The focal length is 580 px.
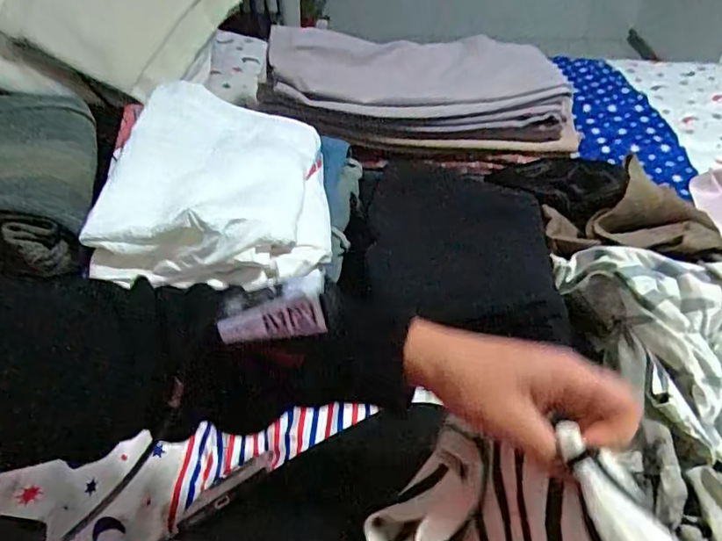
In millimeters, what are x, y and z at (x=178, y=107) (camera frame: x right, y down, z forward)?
(-223, -199, 712)

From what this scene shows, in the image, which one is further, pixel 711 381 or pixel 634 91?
pixel 634 91

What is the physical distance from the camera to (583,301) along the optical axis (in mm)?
671

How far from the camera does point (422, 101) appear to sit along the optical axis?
34.09 inches

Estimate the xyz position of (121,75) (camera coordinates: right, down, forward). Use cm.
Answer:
(-37.4, -30.6, 91.1)

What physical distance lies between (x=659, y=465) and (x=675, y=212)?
38.9 cm

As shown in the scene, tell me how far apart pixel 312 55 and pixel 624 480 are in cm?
77.7

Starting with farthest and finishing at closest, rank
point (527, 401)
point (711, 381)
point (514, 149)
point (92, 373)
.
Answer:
1. point (514, 149)
2. point (711, 381)
3. point (92, 373)
4. point (527, 401)

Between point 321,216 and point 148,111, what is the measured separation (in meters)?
0.258

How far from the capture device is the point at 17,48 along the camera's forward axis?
871 millimetres

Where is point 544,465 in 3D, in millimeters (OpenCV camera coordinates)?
(99, 105, 314)

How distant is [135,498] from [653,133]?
40.86 inches

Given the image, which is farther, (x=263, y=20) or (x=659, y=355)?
(x=263, y=20)

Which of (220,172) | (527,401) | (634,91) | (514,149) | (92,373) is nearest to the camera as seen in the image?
(527,401)

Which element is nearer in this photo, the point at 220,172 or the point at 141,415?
the point at 141,415

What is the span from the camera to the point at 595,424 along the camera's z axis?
31.1 cm

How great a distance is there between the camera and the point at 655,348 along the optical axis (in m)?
0.564

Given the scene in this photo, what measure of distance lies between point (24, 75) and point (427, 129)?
61.8 cm

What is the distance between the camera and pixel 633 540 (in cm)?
26.7

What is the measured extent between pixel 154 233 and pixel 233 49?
730 millimetres

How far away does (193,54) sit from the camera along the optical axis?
0.945m

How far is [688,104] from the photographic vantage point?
118.9 centimetres

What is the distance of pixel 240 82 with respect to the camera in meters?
1.081
